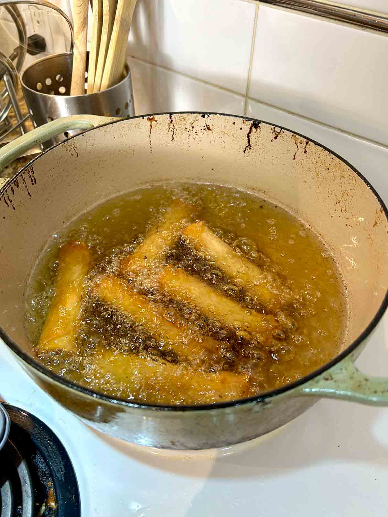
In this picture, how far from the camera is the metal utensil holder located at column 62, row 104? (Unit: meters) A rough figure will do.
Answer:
about 0.58 m
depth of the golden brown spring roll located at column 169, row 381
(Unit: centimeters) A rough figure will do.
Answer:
about 43 cm
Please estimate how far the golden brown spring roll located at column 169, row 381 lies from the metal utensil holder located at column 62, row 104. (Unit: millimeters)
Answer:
about 310 mm
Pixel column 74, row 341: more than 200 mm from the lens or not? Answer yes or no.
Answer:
yes
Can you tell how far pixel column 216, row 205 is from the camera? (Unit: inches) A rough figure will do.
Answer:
about 23 in
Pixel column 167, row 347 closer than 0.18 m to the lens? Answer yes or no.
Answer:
no
